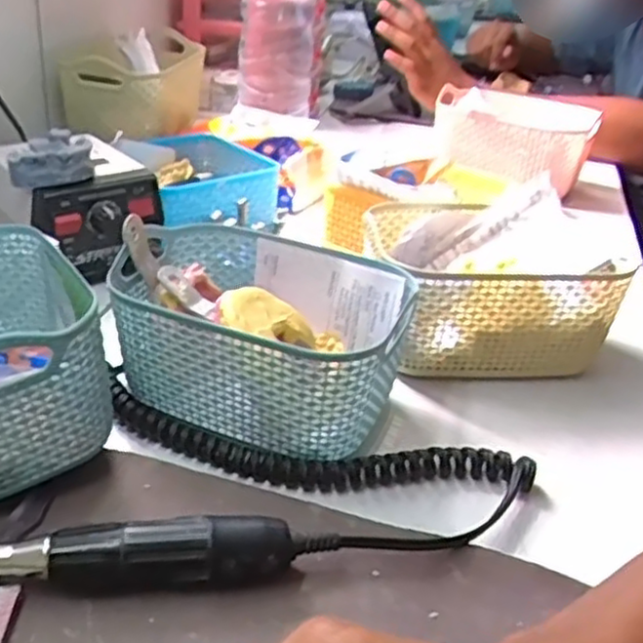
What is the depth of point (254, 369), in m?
0.406
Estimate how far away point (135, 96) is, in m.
0.756
